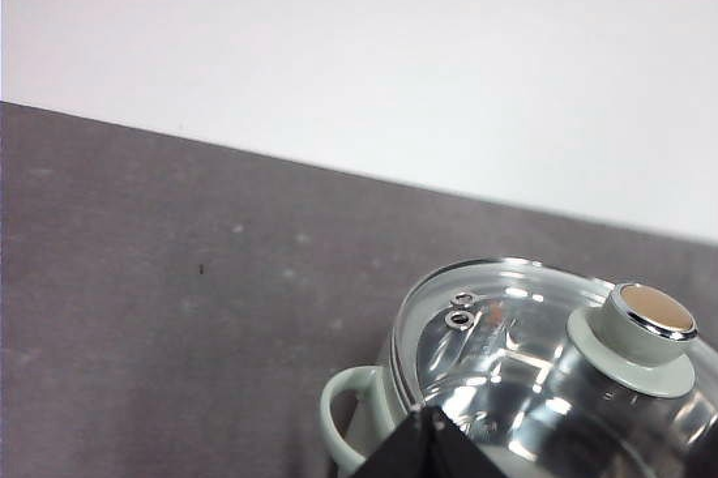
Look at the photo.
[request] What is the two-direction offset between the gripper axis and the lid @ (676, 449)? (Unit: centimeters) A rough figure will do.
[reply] 16 cm right, 15 cm down.
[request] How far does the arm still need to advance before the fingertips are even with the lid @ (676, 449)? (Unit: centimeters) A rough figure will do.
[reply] About 22 cm.
